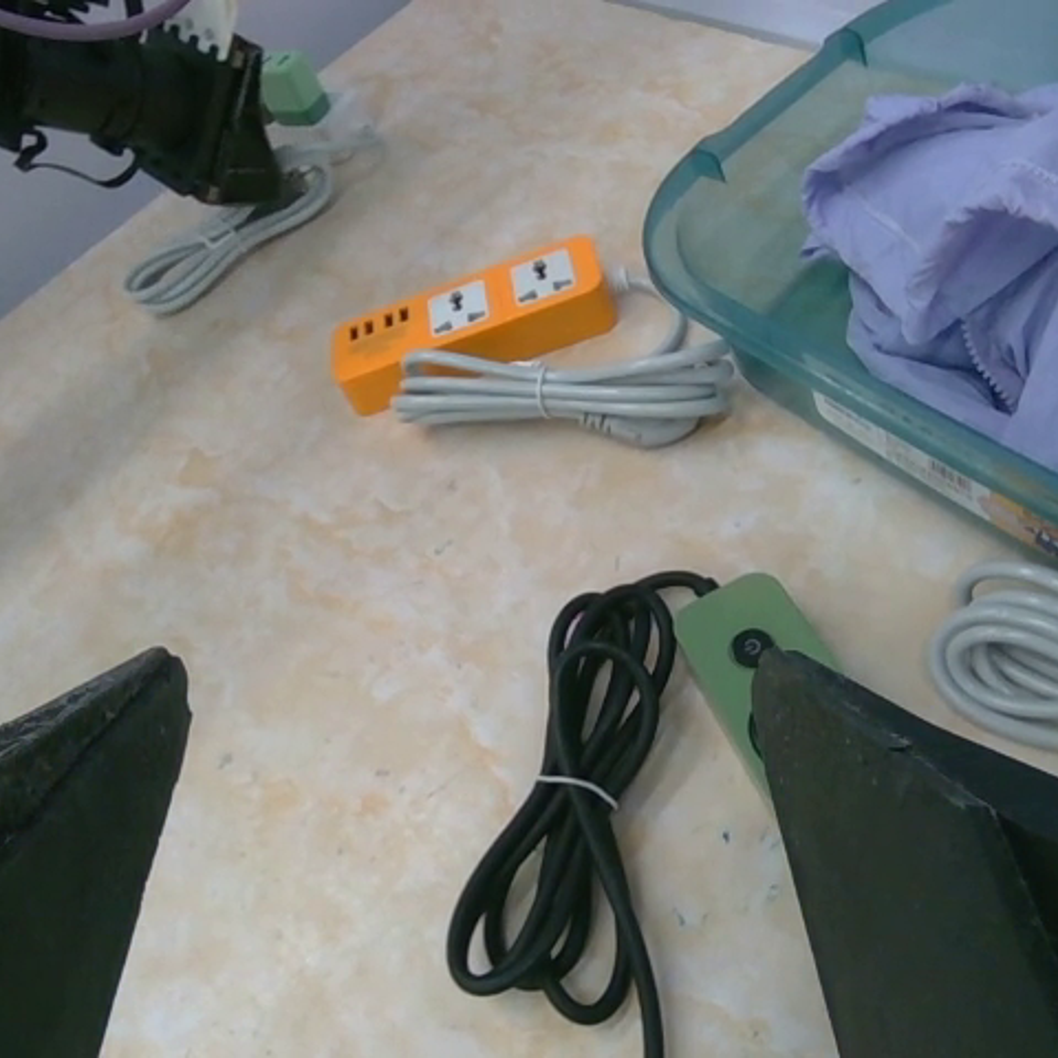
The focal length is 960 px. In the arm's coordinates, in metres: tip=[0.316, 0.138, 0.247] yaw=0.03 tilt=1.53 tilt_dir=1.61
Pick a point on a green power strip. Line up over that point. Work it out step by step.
Green power strip: at (739, 622)
Going straight down, the gripper lands at: (702, 994)
Gap right in the picture ≈ 0.035 m
Gap up in the picture ≈ 0.123 m
Picture right, in the arm's axes = (cos(yaw), sin(yaw)) = (cos(0.03), sin(0.03)) = (1.000, 0.030)
Picture up, in the arm's axes = (-sin(yaw), cos(yaw)) = (-0.030, 1.000)
Move = gap right * picture right + gap up * picture up = 0.035 * (1.000, 0.030) + 0.123 * (-0.030, 1.000) = (0.031, 0.124) m
New position = tip + move = (0.316, 0.138) + (0.031, 0.124) = (0.347, 0.262) m
Length of the move = sqrt(0.031^2 + 0.124^2) = 0.128 m
Already lined up (within 0.02 m)? 0.128 >= 0.02, so no
